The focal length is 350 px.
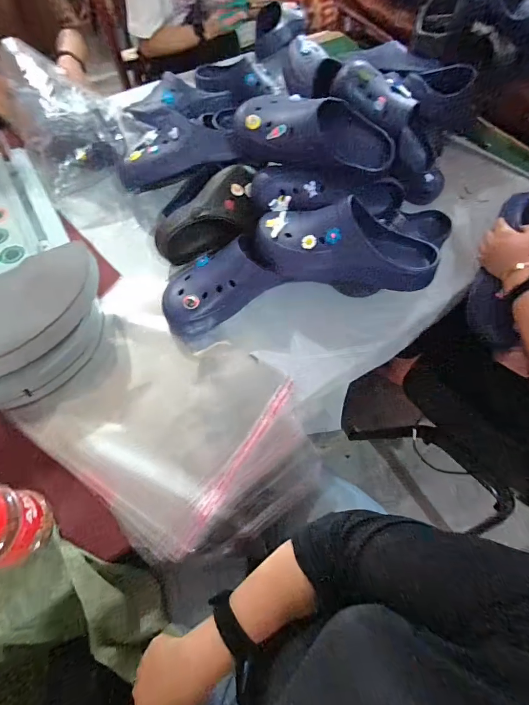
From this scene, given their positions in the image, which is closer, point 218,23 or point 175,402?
point 175,402

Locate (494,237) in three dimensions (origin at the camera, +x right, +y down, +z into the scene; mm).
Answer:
(428, -215, 653)

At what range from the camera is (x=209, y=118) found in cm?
73.3

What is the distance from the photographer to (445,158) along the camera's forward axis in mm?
798

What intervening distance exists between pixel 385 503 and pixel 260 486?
0.764m

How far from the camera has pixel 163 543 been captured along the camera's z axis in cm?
47.8

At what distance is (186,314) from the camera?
0.596 meters

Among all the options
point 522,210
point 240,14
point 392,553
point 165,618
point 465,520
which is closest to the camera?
point 392,553

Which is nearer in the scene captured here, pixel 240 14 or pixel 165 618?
pixel 165 618

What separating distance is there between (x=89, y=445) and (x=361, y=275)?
497 mm

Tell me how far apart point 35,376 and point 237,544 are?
387mm

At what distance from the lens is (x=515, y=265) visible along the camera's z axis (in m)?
0.629

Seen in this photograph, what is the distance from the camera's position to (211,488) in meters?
0.514

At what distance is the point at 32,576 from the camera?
44.4cm

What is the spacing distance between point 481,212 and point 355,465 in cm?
80.1

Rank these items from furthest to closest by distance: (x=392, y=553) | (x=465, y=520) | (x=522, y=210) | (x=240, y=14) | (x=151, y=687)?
1. (x=465, y=520)
2. (x=240, y=14)
3. (x=522, y=210)
4. (x=151, y=687)
5. (x=392, y=553)

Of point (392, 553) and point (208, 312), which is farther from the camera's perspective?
point (208, 312)

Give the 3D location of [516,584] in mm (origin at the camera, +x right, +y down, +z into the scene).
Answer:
(178, 164, 249)

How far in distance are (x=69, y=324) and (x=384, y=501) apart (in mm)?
1030

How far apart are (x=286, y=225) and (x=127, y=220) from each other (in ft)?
1.185

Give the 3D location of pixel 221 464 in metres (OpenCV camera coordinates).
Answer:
(-0.066, 0.170, 0.533)

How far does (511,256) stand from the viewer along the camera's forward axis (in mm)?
636

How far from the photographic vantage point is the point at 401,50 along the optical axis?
0.840 metres
